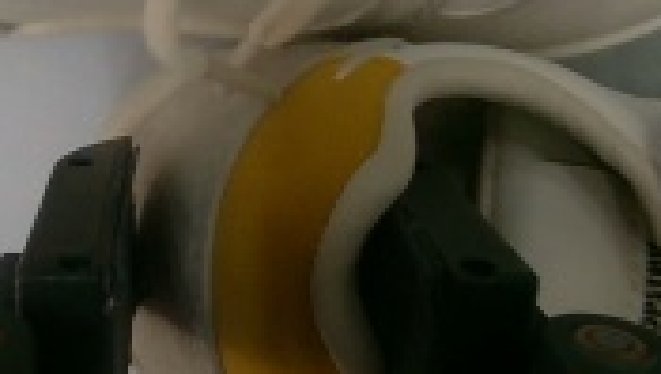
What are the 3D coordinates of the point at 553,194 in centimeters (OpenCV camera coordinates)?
(3.1, 0.1, 12.7)

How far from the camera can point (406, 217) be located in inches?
3.42

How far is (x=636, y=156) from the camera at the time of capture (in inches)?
4.70

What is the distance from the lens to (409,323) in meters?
0.081

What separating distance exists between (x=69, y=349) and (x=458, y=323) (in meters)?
0.035

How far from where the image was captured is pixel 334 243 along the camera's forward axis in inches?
3.42

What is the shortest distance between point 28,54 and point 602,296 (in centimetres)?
10.5

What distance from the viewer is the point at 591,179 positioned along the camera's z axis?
126 mm

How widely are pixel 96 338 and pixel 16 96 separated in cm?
9.2

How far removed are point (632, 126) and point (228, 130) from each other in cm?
5.8

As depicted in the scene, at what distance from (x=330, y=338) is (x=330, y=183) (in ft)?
0.052

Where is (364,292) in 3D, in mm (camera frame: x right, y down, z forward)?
(3, 11, 89)

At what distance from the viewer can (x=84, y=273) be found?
70 millimetres

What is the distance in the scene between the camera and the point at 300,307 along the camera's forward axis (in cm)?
8.7

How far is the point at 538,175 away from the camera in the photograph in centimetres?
12.8

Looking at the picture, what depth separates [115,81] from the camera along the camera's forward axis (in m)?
0.153

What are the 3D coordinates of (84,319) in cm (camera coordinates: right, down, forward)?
(-2.2, 1.2, 7.0)

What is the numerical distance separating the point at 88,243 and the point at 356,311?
0.029 meters
